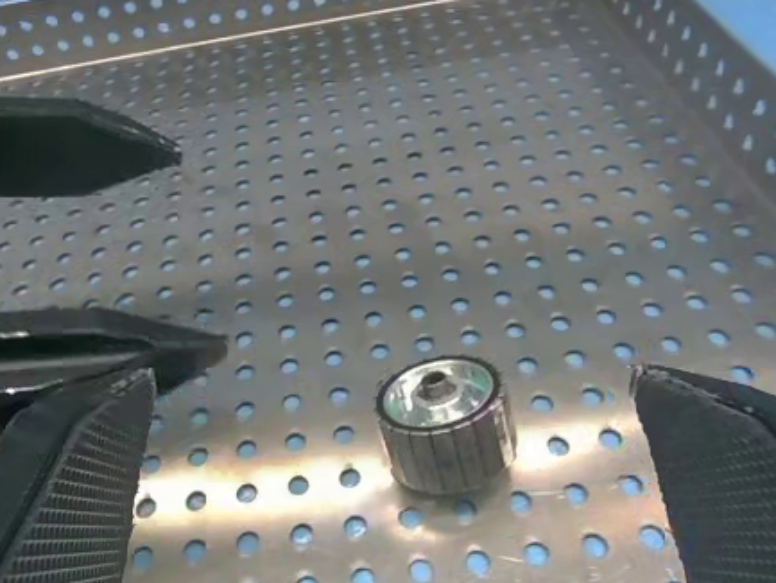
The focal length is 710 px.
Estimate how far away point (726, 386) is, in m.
0.09
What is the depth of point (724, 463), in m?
0.08
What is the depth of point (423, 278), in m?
0.26
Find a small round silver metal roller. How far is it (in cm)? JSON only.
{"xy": [441, 409], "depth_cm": 18.4}
